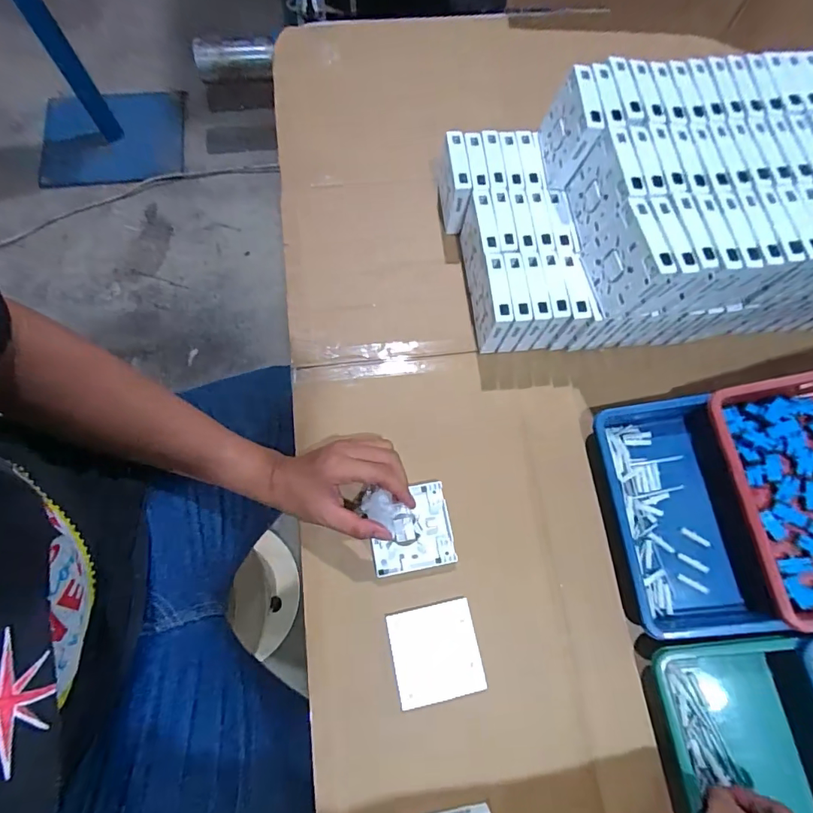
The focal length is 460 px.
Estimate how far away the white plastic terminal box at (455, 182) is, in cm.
58.8
